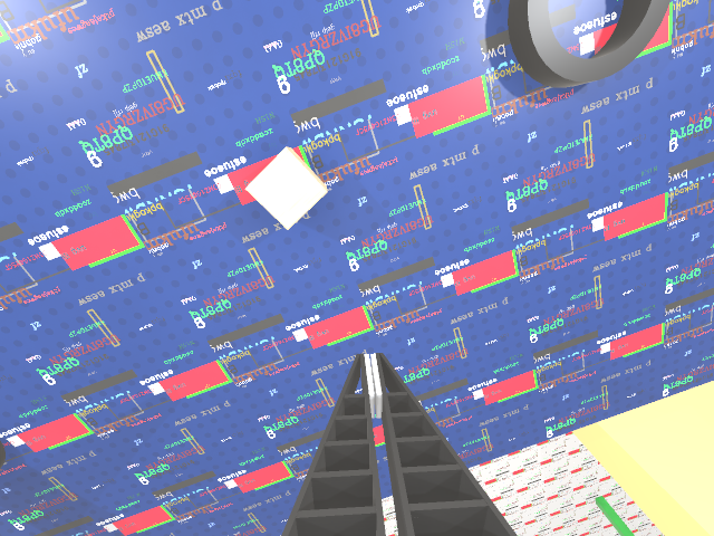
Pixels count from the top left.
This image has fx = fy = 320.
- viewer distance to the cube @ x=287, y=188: 219 millimetres
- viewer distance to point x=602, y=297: 330 millimetres
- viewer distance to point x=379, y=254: 286 millimetres
